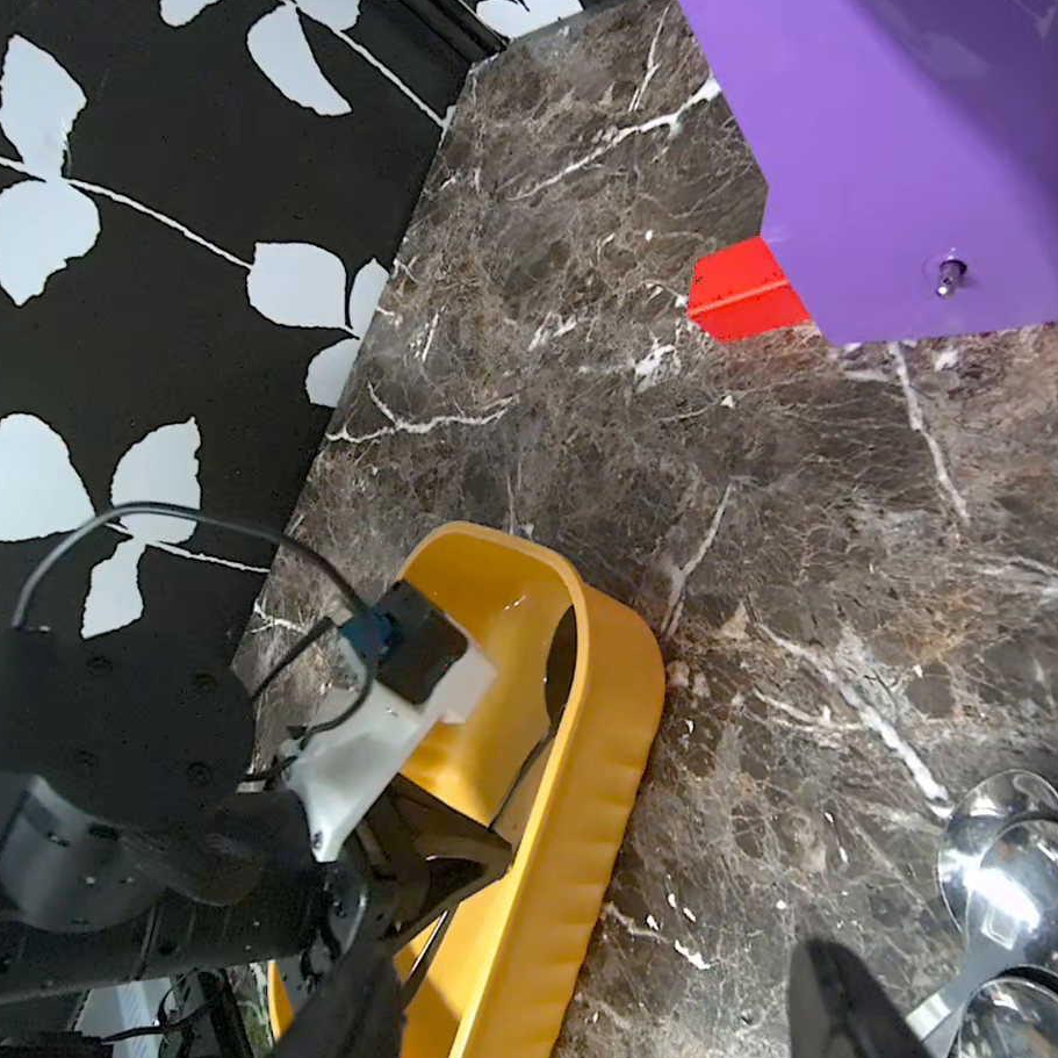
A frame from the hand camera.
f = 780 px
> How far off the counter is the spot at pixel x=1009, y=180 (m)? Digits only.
0.06
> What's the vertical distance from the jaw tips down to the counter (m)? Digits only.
0.19
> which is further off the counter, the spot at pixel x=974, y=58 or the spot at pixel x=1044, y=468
spot at pixel x=974, y=58
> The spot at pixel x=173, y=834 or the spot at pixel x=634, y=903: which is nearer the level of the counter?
spot at pixel x=634, y=903
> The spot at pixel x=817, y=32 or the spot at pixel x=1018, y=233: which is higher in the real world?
spot at pixel x=817, y=32
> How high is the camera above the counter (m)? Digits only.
0.27
